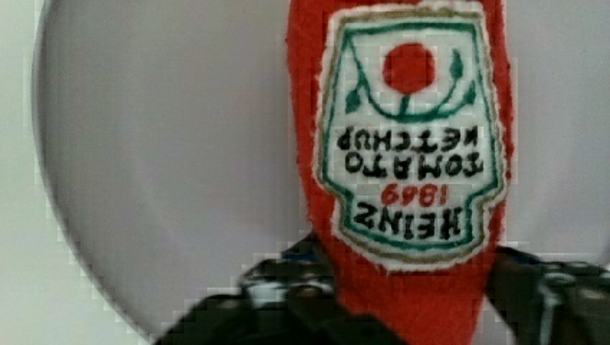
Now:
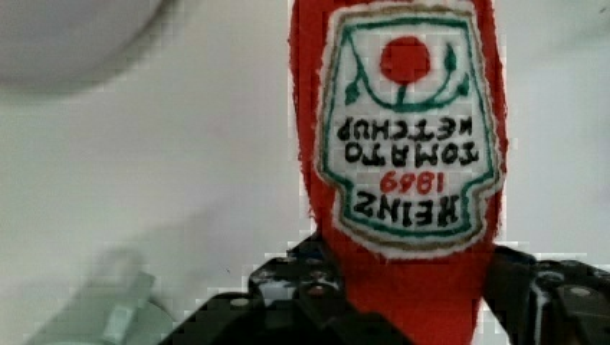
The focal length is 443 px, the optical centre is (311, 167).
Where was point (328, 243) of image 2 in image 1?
on the gripper
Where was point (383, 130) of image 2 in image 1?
moved
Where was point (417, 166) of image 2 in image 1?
moved
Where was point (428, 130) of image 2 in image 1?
moved
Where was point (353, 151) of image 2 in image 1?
moved
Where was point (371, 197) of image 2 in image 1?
moved
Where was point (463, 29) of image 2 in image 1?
moved
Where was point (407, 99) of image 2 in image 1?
moved
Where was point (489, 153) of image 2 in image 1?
moved
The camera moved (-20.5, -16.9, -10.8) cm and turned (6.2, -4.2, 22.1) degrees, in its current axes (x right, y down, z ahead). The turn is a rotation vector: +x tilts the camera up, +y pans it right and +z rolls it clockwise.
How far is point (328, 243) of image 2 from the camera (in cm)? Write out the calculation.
Match in image 1: it moves with the camera, so can't triangulate
Estimated depth ≈ 14.6 cm
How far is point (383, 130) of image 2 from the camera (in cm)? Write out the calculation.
Match in image 1: it moved, so can't triangulate
Estimated depth ≈ 14.2 cm
